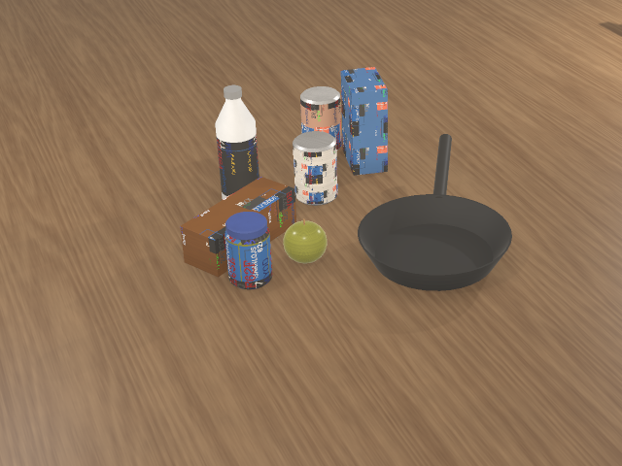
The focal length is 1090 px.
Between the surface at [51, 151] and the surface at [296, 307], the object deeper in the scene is the surface at [51, 151].
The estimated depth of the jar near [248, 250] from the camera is 1.62 meters.
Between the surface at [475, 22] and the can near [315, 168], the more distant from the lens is the surface at [475, 22].
